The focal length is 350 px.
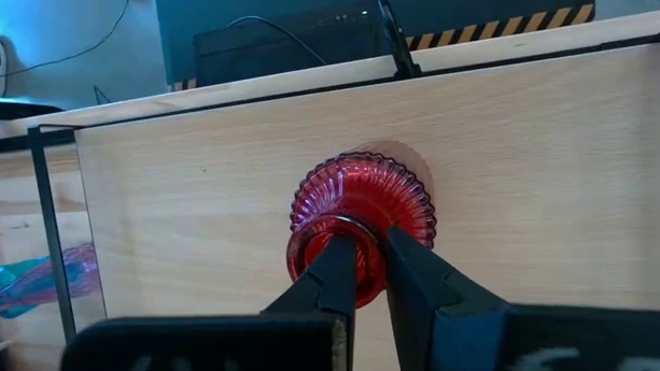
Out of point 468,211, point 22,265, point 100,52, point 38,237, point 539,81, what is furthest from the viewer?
point 100,52

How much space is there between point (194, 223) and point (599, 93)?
26.8cm

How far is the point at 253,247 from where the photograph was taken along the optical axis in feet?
0.83

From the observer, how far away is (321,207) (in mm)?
126

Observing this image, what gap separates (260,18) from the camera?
74.6cm

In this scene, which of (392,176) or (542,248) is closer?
(392,176)

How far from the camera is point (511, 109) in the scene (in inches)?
7.48

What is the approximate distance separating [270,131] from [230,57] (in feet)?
2.02

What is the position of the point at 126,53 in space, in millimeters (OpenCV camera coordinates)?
(-780, -508, 1341)

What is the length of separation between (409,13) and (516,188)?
0.43 m

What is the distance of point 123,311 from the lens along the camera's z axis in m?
0.30

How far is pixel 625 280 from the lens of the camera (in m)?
0.19

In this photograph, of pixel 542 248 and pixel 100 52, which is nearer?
pixel 542 248

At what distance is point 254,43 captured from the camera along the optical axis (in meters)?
0.75

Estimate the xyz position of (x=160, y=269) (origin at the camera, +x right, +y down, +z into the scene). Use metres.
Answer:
(-0.133, 0.066, 0.278)

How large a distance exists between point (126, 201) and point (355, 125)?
193mm

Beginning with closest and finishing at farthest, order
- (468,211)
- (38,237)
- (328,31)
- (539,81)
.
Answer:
(539,81), (468,211), (38,237), (328,31)

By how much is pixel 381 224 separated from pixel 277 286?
164 mm

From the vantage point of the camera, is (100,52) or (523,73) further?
(100,52)

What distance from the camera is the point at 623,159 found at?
0.18 m

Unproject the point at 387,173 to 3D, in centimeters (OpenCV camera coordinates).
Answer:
(2.0, -0.4, 12.5)

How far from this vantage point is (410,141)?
0.21 meters

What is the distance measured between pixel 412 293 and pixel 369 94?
157 millimetres
